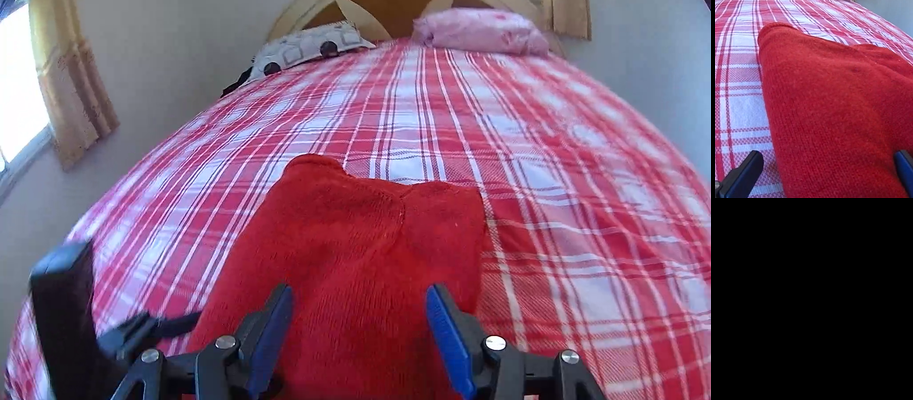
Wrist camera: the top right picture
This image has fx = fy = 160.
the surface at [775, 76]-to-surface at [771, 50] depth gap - 3.0 cm
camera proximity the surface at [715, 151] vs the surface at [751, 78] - the surface at [715, 151]
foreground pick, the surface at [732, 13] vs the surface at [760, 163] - the surface at [760, 163]
